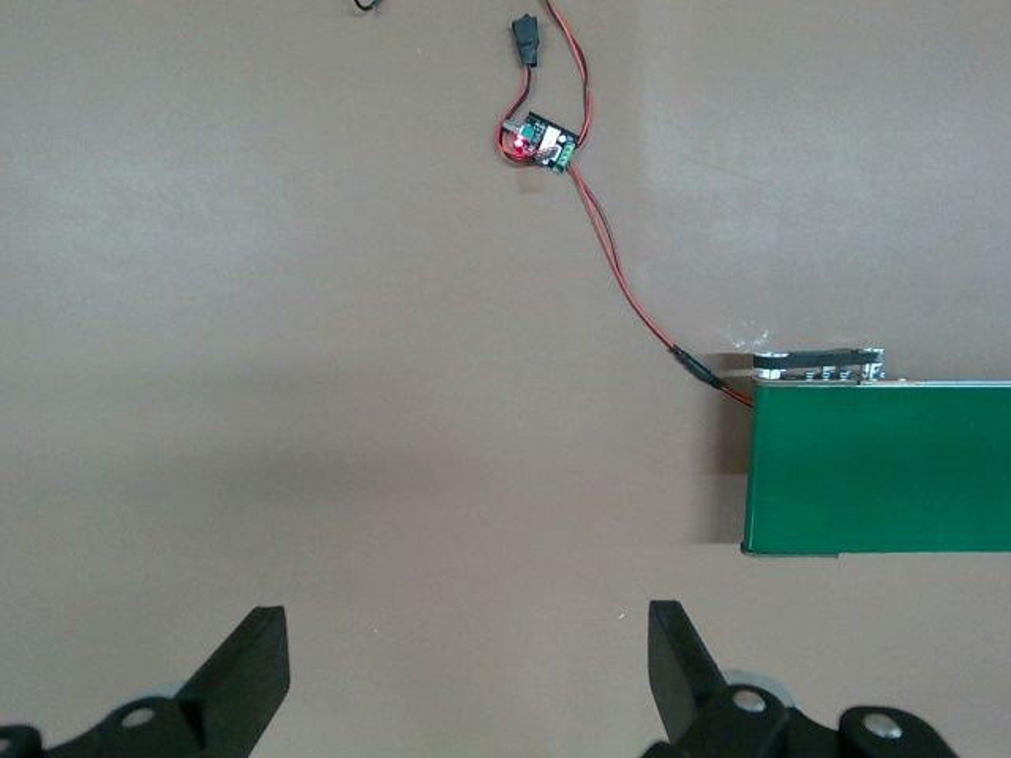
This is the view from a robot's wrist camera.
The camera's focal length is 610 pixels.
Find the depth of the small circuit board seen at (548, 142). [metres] Roughly 0.526 metres.
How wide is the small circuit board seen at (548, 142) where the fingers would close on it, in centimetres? About 3.5 centimetres across.
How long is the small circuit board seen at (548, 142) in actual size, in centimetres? It measures roughly 5.0 centimetres.
